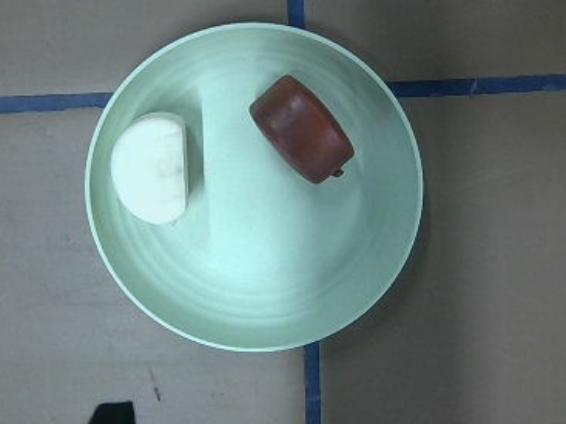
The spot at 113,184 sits 0.43m from the camera.
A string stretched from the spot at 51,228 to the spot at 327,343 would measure 0.19m.
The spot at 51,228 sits 0.45m from the camera.
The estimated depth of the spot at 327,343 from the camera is 0.47m.
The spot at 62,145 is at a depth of 0.44m.
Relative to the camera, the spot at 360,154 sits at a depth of 0.44m.
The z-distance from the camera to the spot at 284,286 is 0.46m.
